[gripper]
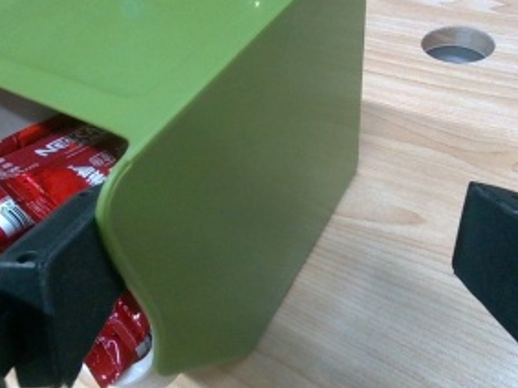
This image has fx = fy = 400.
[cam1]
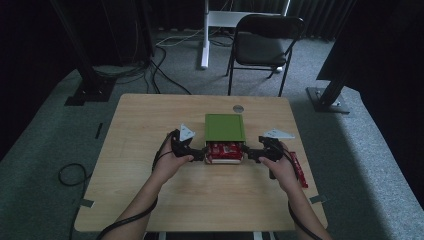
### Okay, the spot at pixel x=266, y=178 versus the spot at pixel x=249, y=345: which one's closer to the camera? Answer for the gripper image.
the spot at pixel x=266, y=178

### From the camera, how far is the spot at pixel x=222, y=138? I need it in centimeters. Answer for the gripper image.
9.9 cm

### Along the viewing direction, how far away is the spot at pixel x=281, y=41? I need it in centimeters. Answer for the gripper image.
10.8 cm

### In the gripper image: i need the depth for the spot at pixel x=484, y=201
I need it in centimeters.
8.4 cm

